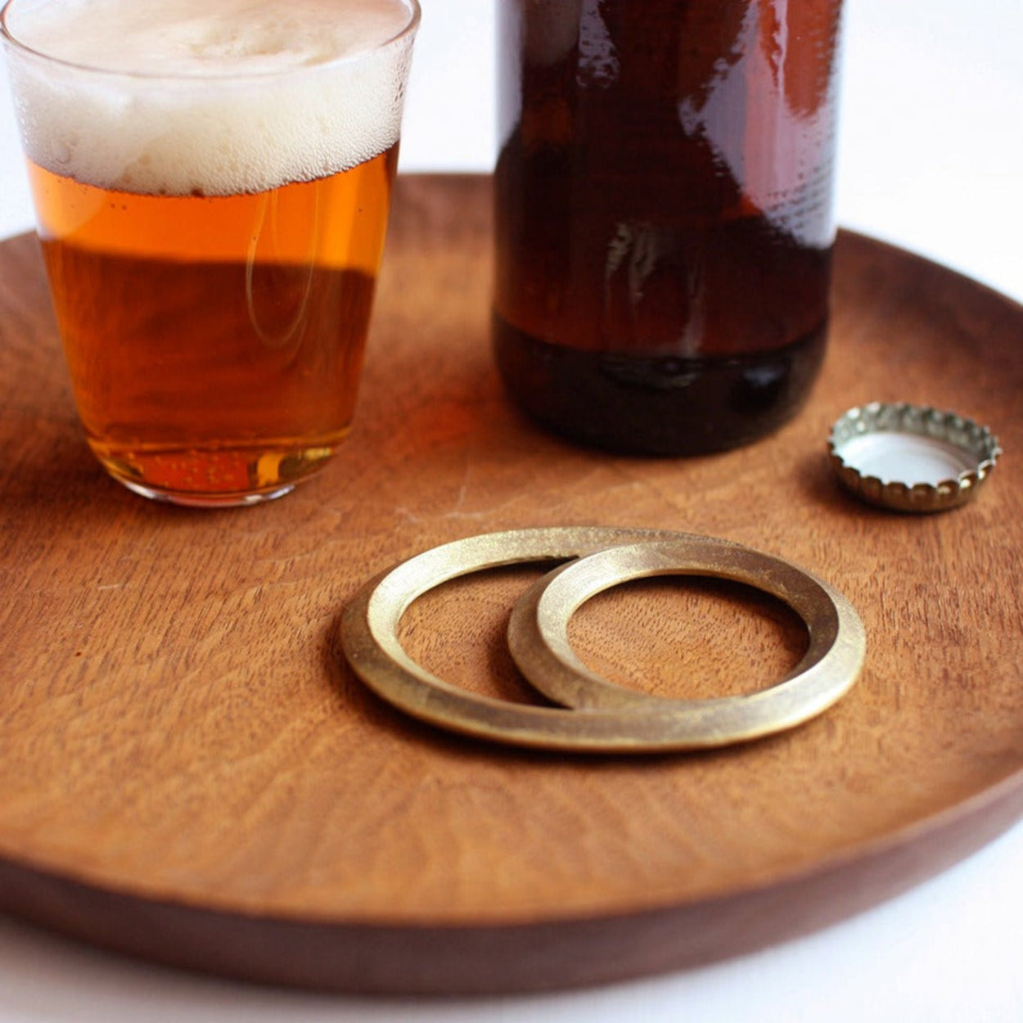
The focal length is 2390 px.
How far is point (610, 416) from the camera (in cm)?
44.5
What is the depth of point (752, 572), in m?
0.402
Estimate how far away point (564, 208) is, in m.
0.429
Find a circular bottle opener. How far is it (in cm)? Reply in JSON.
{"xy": [602, 719], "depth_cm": 36.1}
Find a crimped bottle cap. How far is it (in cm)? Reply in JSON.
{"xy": [912, 455], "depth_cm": 45.2}
